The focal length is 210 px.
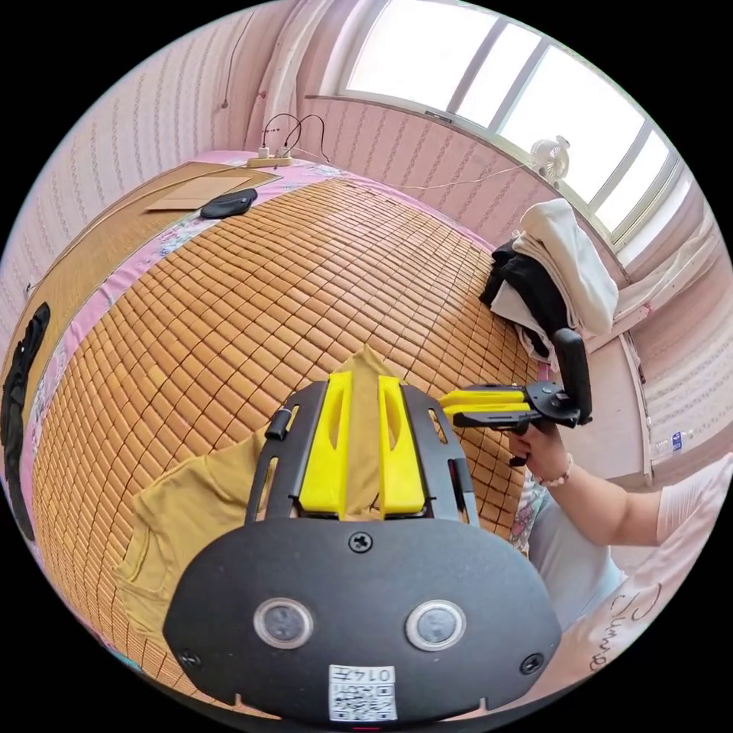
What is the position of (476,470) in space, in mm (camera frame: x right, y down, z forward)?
(170, 154, 297)

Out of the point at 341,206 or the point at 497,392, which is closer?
the point at 497,392

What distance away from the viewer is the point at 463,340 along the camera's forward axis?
0.403m

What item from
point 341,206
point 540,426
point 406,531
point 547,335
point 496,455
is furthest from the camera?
point 341,206

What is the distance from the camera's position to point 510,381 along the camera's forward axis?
15.51 inches

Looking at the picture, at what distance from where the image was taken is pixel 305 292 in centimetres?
35.7

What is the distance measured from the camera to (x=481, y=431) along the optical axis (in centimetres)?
32.9

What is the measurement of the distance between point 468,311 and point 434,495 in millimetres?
471

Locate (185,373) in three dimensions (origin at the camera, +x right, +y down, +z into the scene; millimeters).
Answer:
(-270, 0, 246)

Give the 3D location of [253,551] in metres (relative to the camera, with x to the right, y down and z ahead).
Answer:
(-0.030, 0.046, 0.039)

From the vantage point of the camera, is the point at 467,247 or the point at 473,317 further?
the point at 467,247

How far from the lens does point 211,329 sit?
283 millimetres

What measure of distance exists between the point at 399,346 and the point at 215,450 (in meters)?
0.316

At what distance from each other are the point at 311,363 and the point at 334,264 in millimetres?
230

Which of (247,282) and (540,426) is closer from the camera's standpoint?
(540,426)

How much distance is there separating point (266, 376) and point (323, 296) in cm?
17.4

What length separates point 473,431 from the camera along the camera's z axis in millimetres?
325

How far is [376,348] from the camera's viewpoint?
0.343 m

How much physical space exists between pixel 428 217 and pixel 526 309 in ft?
1.611

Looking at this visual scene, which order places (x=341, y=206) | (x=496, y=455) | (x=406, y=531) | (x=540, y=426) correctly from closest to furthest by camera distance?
(x=406, y=531), (x=540, y=426), (x=496, y=455), (x=341, y=206)

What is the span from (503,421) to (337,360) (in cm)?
23.7

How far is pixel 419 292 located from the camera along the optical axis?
43.0 cm

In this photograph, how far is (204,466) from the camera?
0.682ft
